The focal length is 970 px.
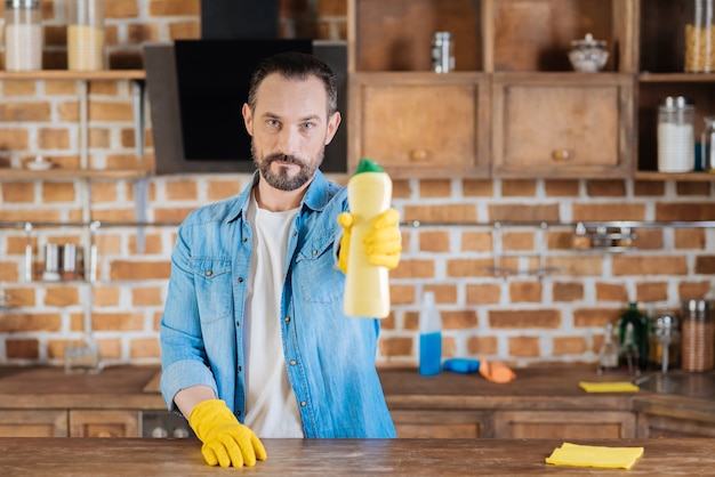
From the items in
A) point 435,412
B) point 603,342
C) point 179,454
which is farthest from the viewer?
point 603,342

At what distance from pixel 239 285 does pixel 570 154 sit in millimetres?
1497

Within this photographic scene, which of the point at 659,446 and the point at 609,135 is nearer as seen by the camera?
the point at 659,446

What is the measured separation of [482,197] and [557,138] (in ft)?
1.29

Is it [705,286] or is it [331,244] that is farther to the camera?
[705,286]

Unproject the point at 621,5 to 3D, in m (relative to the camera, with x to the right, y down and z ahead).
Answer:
(0.87, -0.77, 3.20)

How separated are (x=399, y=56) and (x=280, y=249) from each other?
4.81ft

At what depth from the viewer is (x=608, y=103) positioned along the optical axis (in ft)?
10.4

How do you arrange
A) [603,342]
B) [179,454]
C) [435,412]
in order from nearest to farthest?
1. [179,454]
2. [435,412]
3. [603,342]

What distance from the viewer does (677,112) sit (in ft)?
10.5

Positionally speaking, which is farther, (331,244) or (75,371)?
(75,371)

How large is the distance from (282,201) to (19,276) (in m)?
1.69

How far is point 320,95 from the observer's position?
202cm

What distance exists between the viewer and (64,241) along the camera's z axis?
346 centimetres

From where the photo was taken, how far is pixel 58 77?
10.6 feet

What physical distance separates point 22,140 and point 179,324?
164cm

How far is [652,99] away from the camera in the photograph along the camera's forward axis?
3.39 m

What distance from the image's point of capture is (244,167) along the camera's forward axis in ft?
10.6

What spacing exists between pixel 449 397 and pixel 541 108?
3.23 feet

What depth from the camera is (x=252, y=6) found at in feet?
10.4

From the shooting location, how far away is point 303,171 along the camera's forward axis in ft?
6.55

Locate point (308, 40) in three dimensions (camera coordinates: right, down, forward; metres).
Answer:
(-0.15, -0.62, 3.06)

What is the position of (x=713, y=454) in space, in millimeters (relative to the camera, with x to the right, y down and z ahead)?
(665, 405, 1820)
